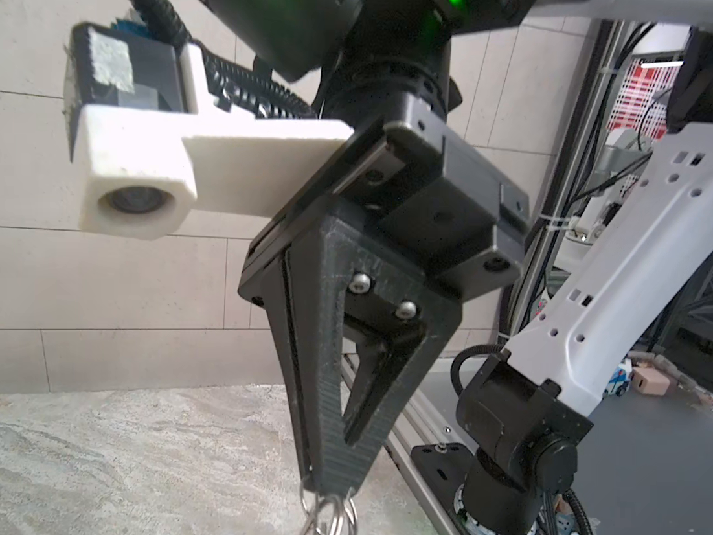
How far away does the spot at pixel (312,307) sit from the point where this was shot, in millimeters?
Roughly 141 mm.
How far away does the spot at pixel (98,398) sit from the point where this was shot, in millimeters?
Roughly 466 mm.
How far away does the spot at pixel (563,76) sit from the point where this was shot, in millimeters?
Roughly 687 mm.
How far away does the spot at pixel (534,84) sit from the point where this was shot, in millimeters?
Roughly 675 mm.
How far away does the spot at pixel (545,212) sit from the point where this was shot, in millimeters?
Roughly 733 mm.
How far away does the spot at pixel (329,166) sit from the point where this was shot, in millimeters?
Roughly 157 mm.
